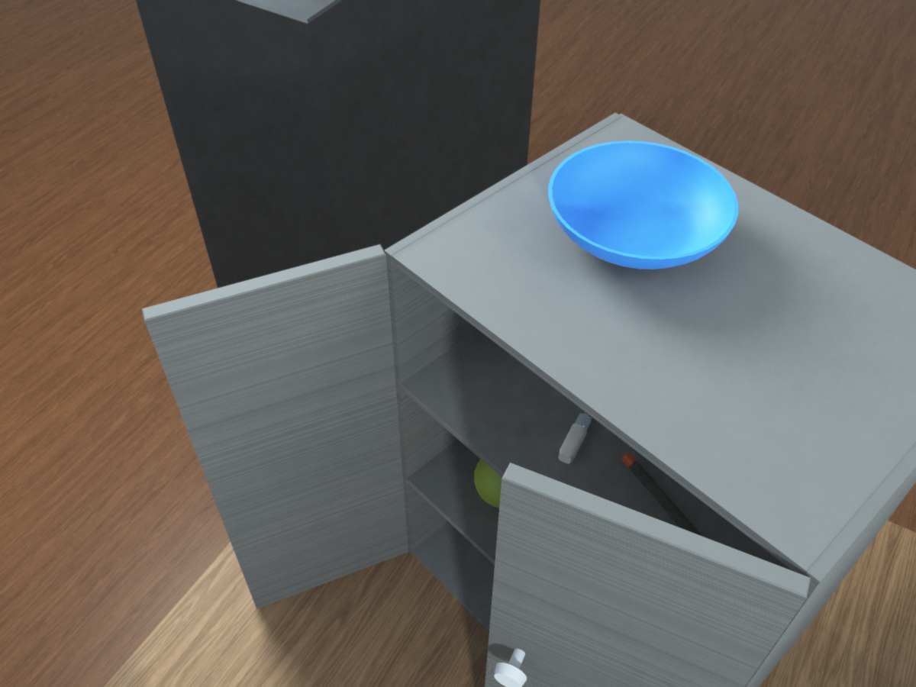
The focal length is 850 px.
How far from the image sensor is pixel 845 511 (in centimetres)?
53.3

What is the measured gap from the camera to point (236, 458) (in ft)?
2.614

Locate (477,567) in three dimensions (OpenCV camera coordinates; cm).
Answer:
(2.4, 27.4, 104.0)

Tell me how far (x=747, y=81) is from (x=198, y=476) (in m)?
2.620

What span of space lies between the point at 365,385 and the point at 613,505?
32.8cm

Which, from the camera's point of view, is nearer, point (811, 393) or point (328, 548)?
point (811, 393)

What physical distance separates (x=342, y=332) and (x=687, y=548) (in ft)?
1.152

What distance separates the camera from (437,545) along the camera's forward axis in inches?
41.74

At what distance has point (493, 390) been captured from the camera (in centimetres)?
80.6

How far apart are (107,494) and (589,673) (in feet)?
5.666

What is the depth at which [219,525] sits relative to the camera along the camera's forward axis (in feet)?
6.748

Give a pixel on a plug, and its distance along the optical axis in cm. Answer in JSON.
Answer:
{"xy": [575, 438], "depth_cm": 75.2}

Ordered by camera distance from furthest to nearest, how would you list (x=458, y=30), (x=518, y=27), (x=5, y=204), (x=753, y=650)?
(x=5, y=204), (x=518, y=27), (x=458, y=30), (x=753, y=650)

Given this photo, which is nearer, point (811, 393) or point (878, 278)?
point (811, 393)

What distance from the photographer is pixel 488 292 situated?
0.661 meters

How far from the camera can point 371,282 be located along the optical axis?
70.7cm

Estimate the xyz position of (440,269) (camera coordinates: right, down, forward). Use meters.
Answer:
(-0.014, -0.059, 0.678)

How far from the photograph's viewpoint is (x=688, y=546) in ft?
1.692
